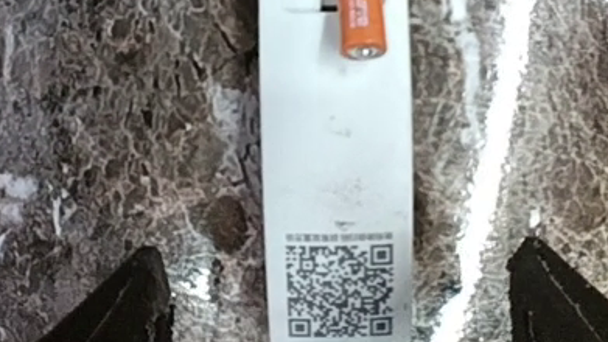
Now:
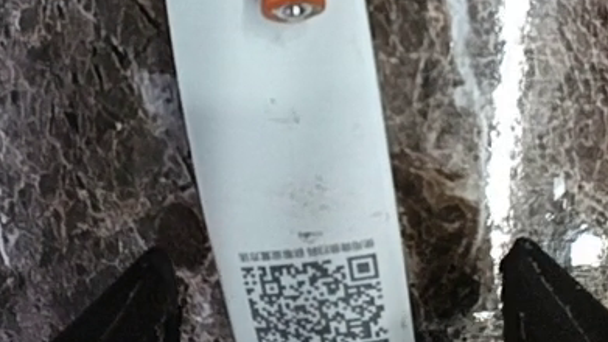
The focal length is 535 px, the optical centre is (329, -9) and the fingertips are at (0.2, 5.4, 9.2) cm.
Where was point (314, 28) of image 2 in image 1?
[372, 67]
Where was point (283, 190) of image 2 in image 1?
[329, 187]
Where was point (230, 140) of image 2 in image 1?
[295, 144]
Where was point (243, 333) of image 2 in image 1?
[276, 302]
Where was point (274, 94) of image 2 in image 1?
[334, 112]
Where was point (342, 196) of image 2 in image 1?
[374, 196]
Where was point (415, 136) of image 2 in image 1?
[427, 162]
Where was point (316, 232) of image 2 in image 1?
[349, 222]
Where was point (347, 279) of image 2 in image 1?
[368, 262]
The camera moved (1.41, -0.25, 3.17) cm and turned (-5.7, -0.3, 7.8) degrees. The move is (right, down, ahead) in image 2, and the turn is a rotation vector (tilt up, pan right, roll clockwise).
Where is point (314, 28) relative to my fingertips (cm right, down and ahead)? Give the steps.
In image 1: (372, 67)
Lens distortion: small
Without the rotation = (372, 67) rotated by (5.7, 0.3, -7.8) degrees = (381, 7)
Shift in x = 381 - 314 = 67 px
Pixels from centre = 381 - 329 = 52 px
Depth = (focal length * move right - pixels from centre * move ahead) / shift = (535 * 1.41 - 52 * 3.17) / 67 = (754.35 - 164.84) / 67 = 589.51 / 67 = 8.8 cm
Right of the camera = (x - centre x) * depth / focal length = (314 - 329) * 8.8 / 535 = -0.2 cm
Down from the camera = (y - centre y) * depth / focal length = (28 - (-9)) * 8.8 / 535 = 0.6 cm
Offset = (right, down, depth) - fingertips = (-0.2, 0.6, 8.8) - (0.2, 5.4, 9.2) = (-0.4, -4.8, -0.4) cm
Between the fingers? no
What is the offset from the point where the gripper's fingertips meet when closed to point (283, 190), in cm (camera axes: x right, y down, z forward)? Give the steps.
In image 1: (329, 187)
Lens distortion: small
Without the rotation = (329, 187) rotated by (5.7, 0.3, -7.8) degrees = (354, 127)
Shift in x = 354 - 283 = 71 px
Pixels from centre = 354 - 329 = 25 px
Depth = (focal length * move right - pixels from centre * move ahead) / shift = (535 * 1.41 - 25 * 3.17) / 71 = (754.35 - 79.25) / 71 = 675.1 / 71 = 9.5 cm
Right of the camera: about -0.8 cm
Down from the camera: about 3.7 cm
Offset = (right, down, depth) - fingertips = (-0.8, 3.7, 9.5) - (0.2, 5.4, 9.2) = (-1.0, -1.7, 0.3) cm
Between the fingers? maybe
